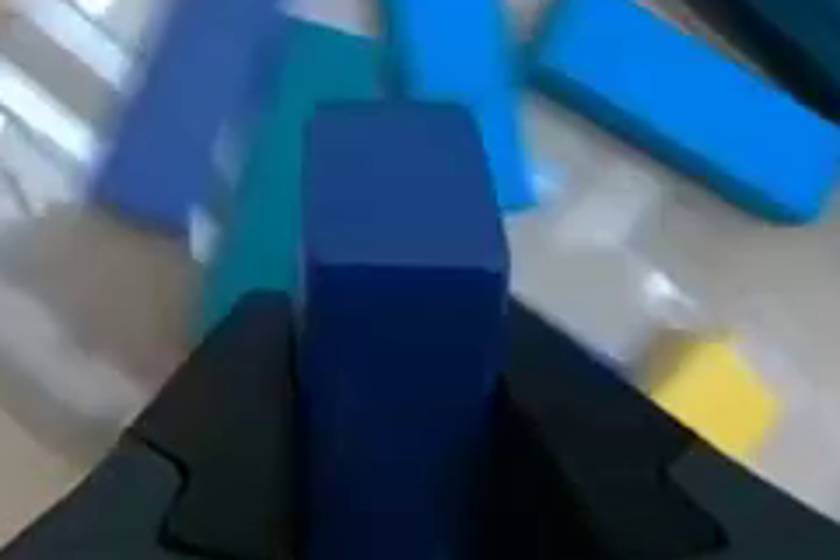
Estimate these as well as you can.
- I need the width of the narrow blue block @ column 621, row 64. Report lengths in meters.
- ~0.03 m.
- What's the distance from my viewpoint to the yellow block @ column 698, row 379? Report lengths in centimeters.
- ~25 cm.
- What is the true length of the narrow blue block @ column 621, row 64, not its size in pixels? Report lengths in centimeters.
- ~8 cm.
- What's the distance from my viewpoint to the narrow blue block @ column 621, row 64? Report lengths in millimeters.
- ~253 mm.
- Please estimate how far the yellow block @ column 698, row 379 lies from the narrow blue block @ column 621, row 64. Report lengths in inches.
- ~3 in.
